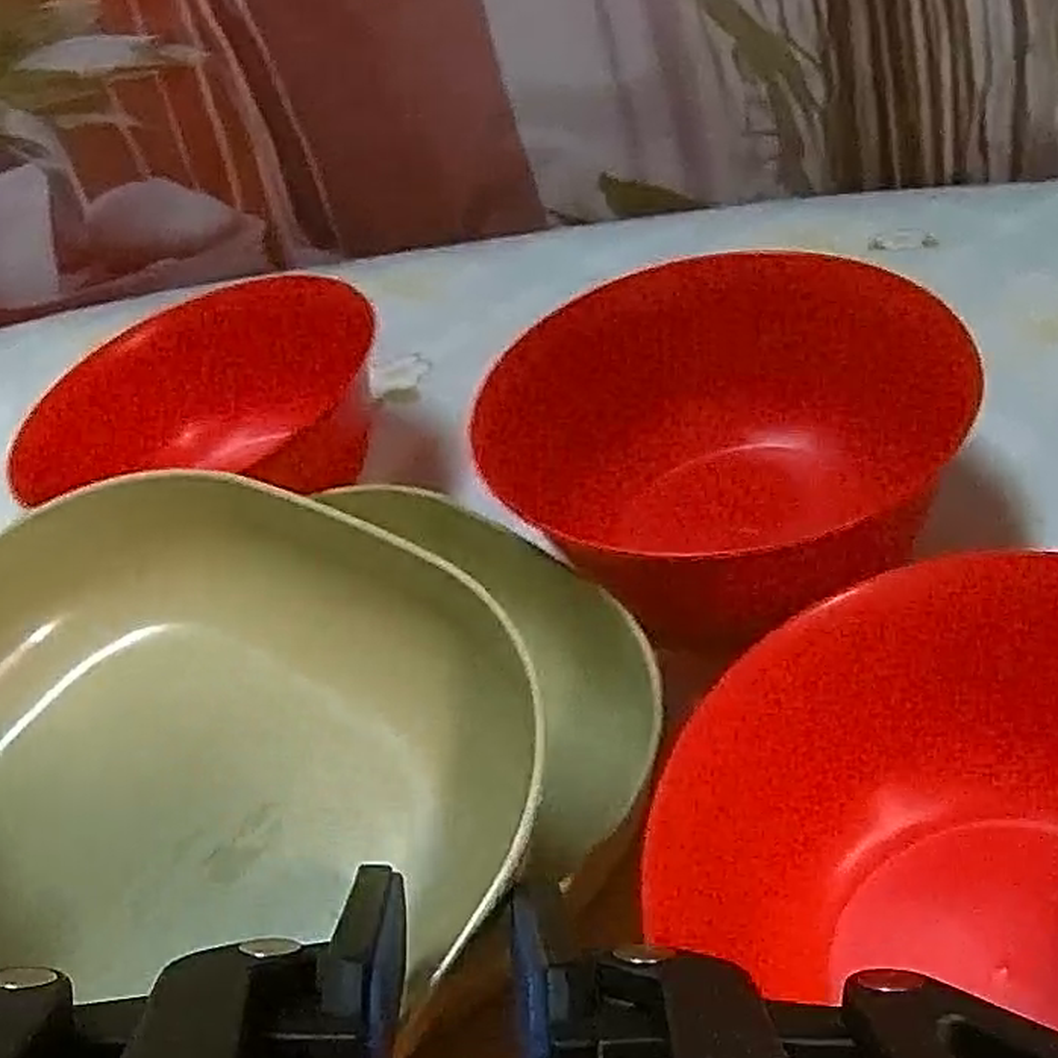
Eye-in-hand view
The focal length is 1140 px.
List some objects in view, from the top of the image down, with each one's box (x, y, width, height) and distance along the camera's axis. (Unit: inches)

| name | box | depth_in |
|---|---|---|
| red bowl | [470, 253, 512, 394] | 11.8 |
| red bowl | [6, 274, 370, 234] | 14.3 |

